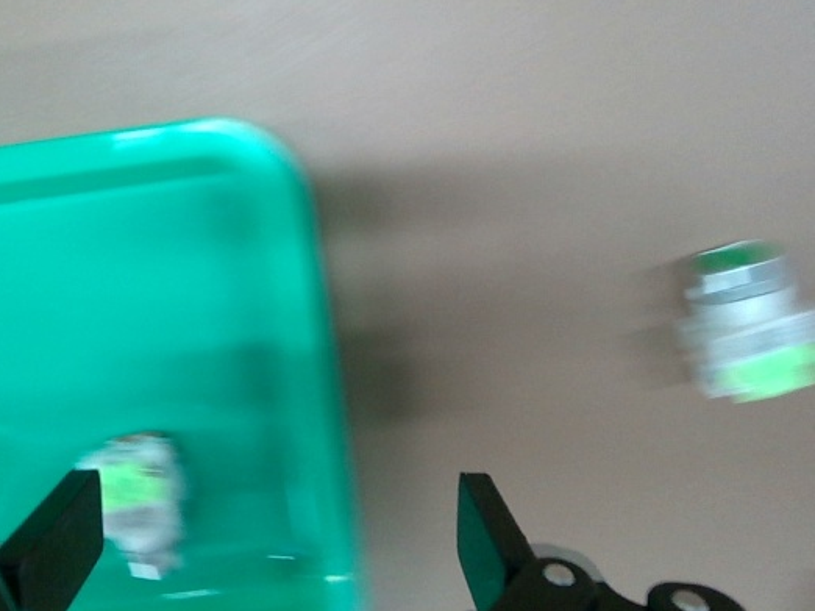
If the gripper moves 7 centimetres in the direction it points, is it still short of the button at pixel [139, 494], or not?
yep

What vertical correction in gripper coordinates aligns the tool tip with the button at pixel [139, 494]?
5.8 centimetres down

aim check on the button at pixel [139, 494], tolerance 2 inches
nope

